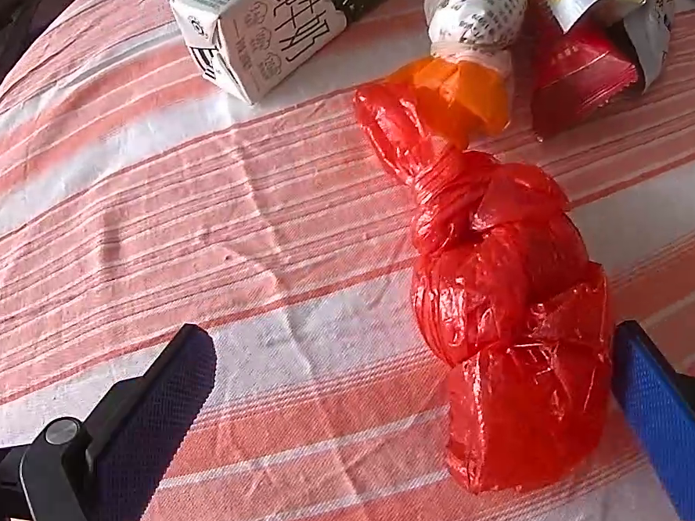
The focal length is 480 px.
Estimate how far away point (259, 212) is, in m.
0.161
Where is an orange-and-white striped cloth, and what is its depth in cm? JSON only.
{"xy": [117, 203], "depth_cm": 16.9}
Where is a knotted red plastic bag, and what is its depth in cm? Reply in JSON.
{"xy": [509, 296], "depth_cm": 10.1}
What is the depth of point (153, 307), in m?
0.143
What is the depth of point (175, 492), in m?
0.108
